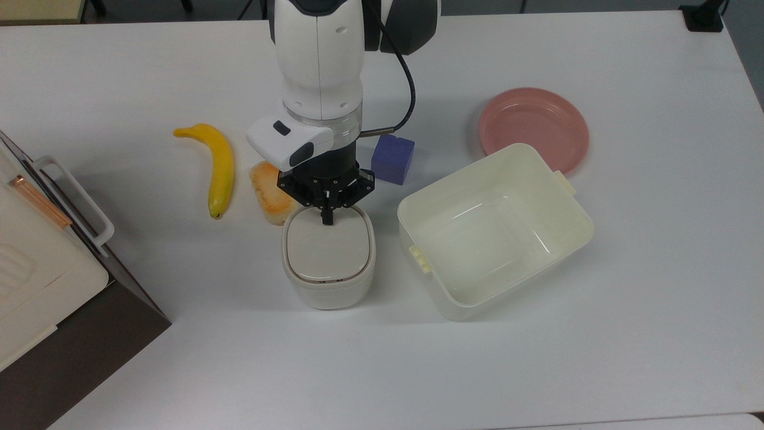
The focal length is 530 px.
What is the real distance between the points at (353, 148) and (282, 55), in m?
0.152
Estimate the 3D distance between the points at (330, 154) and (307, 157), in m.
0.040
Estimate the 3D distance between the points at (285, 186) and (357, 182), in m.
0.092
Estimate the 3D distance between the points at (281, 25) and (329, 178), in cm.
20.2
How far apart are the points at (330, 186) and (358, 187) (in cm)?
3.6
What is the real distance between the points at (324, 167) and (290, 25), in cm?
18.5
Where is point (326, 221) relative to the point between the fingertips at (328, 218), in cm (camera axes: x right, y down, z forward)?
-0.2, 0.4, -1.3
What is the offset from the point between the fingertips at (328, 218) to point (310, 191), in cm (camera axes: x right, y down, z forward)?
-2.0, -3.8, -4.1
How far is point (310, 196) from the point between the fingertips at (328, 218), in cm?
6.0
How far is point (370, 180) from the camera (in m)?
0.690
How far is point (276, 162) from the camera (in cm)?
55.4
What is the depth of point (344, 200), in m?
0.714
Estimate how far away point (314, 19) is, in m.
0.467
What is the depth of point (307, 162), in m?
0.620
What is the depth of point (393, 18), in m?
0.555
